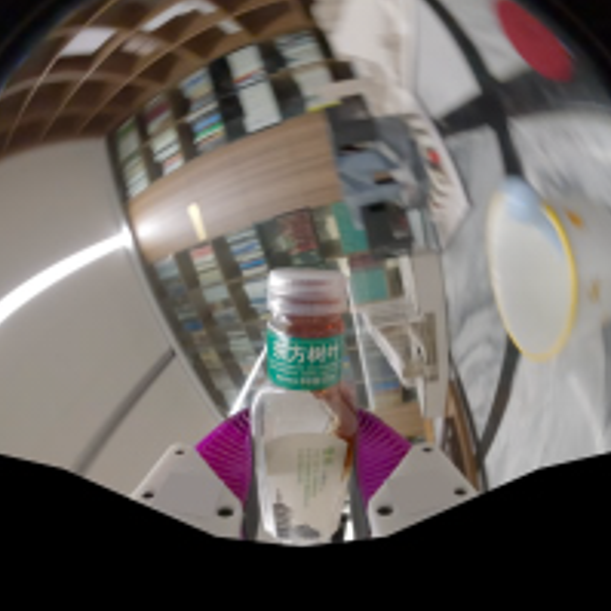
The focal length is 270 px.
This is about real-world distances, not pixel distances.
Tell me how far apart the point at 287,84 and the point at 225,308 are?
2.25 m

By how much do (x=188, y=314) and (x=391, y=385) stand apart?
236.7 centimetres

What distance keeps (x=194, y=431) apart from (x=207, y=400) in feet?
1.58

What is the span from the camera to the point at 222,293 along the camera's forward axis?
258.2 centimetres

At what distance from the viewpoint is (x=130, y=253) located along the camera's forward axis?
8.274ft

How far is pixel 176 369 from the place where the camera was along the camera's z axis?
118.51 inches

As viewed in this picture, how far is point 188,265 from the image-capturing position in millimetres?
2507

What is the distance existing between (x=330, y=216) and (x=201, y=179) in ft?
3.90

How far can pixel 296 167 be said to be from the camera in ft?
6.22

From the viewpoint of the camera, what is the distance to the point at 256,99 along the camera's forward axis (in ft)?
5.50

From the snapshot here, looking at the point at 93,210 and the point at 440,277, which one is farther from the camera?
the point at 93,210

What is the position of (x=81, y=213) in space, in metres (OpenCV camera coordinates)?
(-2.359, -0.967, 1.922)

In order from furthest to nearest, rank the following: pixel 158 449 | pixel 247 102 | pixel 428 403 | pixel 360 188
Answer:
1. pixel 158 449
2. pixel 247 102
3. pixel 428 403
4. pixel 360 188

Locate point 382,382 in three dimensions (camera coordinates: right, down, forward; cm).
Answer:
(83.3, 83.1, 275.1)

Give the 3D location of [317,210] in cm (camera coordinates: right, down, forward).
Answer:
(10.1, -76.6, 207.1)

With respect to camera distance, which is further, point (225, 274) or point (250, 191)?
point (225, 274)

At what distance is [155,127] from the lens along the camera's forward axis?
6.085 ft

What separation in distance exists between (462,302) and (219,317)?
2.55 meters

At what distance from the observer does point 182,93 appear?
1863 millimetres

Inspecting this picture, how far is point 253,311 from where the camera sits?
2.61 m

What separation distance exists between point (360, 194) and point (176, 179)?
2.30 metres

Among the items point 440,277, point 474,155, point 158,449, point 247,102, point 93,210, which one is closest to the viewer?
point 474,155

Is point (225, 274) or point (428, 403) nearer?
point (428, 403)
